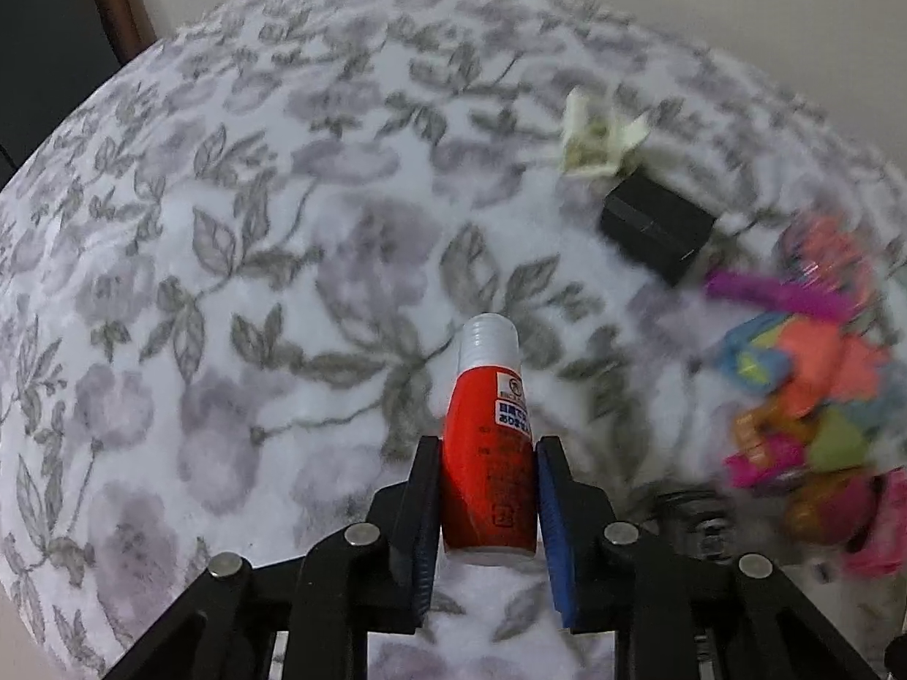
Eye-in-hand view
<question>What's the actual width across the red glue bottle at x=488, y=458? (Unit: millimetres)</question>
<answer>22</answer>
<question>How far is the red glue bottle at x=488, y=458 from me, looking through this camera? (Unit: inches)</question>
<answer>4.1</answer>
